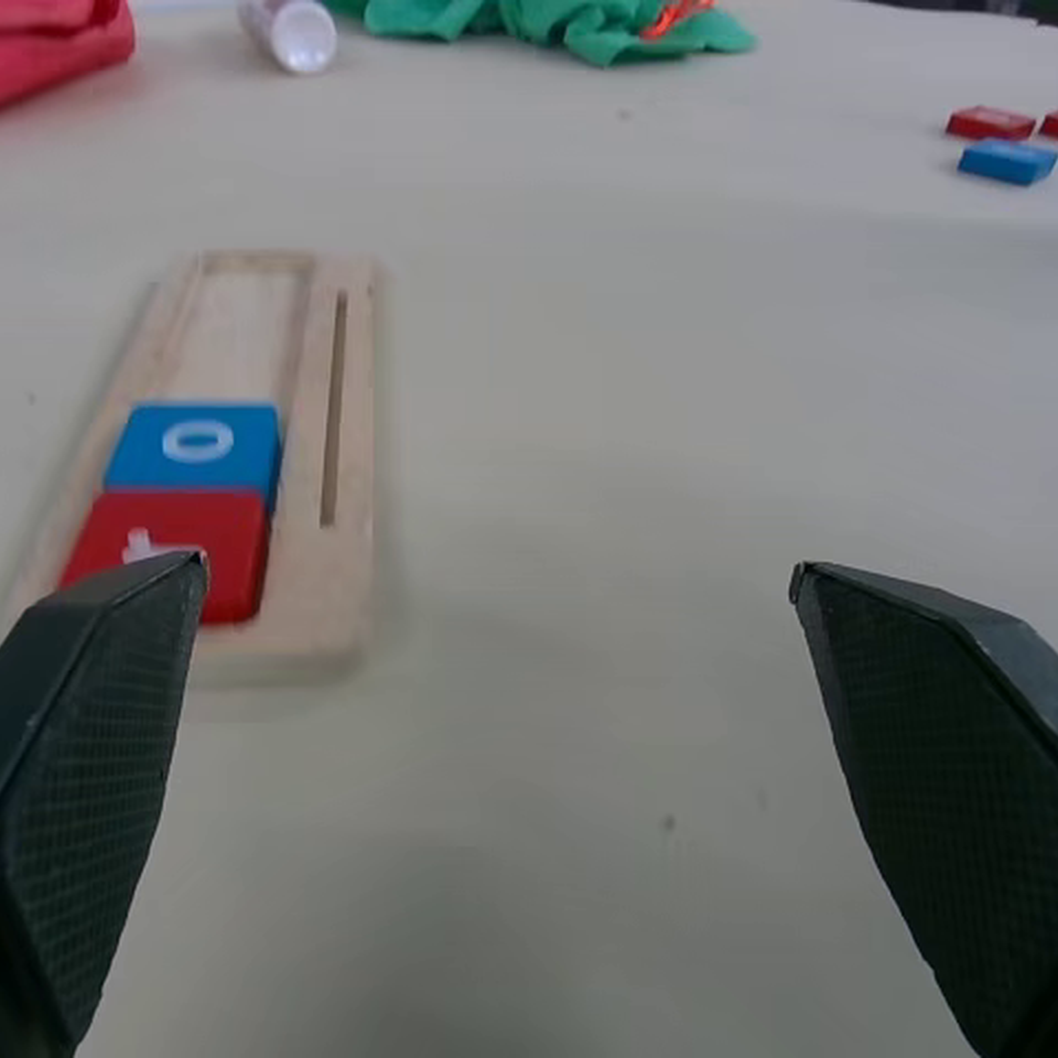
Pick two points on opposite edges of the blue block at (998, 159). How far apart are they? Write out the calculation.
True size ≈ 3.7 cm
Edges: (963, 152), (1050, 170)
Size in the image = sqrt((1050 - 963)^2 + (170 - 152)^2) = 89 px
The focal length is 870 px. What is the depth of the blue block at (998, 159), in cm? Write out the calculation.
Distance from the camera = focal length * true size / size in the image = 870 * 3.7 / 89 = 36.2 cm
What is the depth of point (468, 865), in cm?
12.0
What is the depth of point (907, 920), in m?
0.078
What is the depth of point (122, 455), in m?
0.179
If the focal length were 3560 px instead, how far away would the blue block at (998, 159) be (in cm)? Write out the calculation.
Distance from the camera = focal length * true size / size in the image = 3560 * 3.7 / 89 = 148.0 cm
